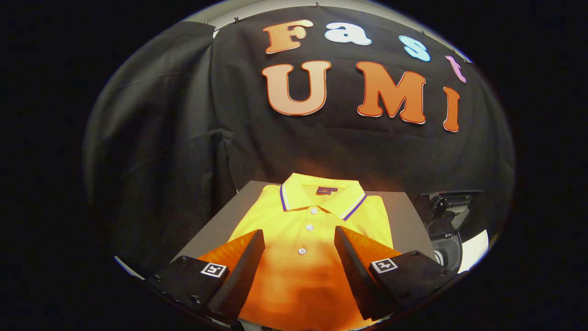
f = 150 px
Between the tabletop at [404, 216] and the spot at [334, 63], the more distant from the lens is the spot at [334, 63].
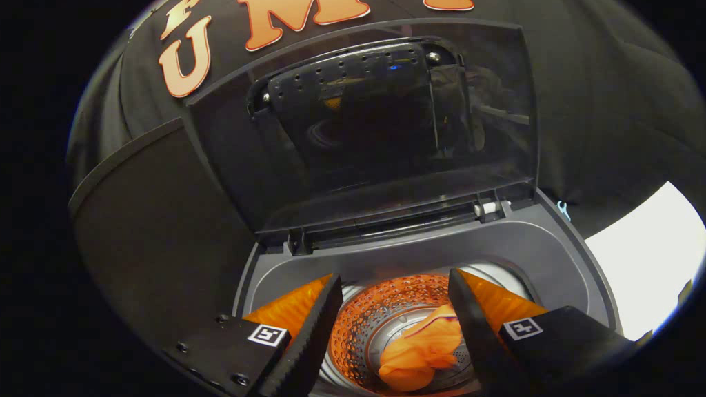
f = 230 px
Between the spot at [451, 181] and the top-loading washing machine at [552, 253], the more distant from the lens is the spot at [451, 181].
